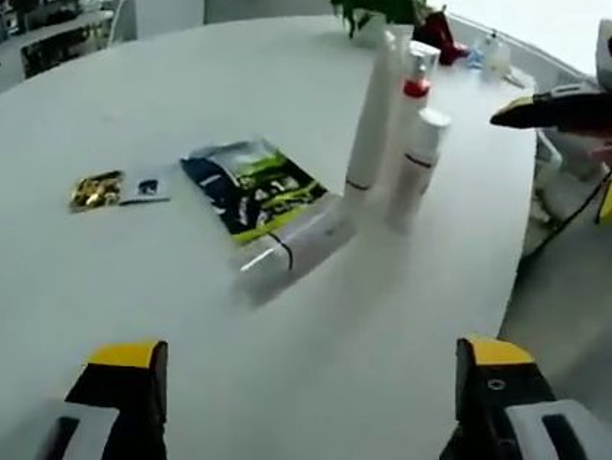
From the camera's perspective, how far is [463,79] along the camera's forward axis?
792 millimetres

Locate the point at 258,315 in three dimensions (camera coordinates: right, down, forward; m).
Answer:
(-0.036, 0.066, 0.229)

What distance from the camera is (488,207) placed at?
1.155ft

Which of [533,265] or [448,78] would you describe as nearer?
[533,265]

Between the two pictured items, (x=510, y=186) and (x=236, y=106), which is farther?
(x=236, y=106)

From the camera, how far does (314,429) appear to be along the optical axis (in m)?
0.174

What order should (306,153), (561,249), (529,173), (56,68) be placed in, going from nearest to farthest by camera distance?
(561,249), (306,153), (529,173), (56,68)

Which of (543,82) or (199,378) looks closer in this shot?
(199,378)

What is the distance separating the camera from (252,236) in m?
0.279

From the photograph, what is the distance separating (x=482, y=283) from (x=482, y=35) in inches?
91.10

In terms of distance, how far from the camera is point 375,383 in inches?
7.87

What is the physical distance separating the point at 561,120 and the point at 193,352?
36.3 centimetres

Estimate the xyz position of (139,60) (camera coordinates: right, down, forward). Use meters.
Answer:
(-0.430, -0.424, 0.626)

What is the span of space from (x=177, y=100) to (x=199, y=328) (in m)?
0.412

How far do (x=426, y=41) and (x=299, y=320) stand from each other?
104.6 cm

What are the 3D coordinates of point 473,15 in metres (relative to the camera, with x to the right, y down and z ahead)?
(1.266, -1.561, 1.648)

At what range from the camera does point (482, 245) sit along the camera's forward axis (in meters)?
0.303

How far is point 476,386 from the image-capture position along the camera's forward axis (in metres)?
0.076

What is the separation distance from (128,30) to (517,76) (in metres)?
2.976

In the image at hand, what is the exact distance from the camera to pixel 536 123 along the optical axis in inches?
8.53

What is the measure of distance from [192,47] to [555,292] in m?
0.934

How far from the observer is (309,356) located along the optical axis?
211mm

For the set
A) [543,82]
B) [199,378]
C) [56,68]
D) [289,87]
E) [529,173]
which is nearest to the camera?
[199,378]
